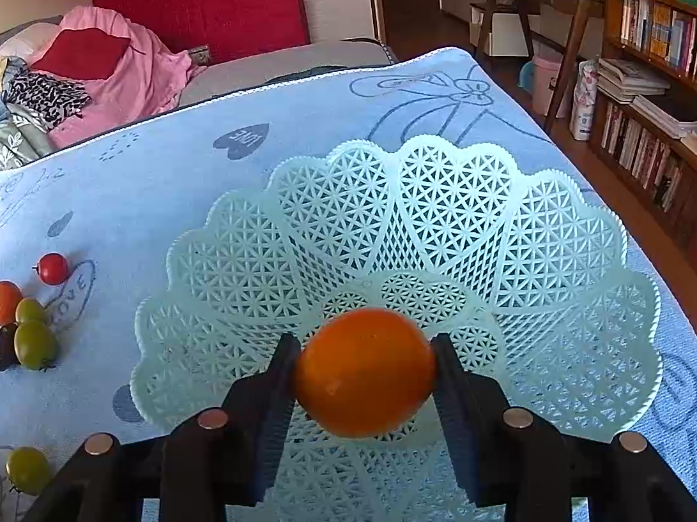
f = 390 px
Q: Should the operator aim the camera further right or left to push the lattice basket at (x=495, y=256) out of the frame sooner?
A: Left.
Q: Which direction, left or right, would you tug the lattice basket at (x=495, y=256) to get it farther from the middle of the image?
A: Right.
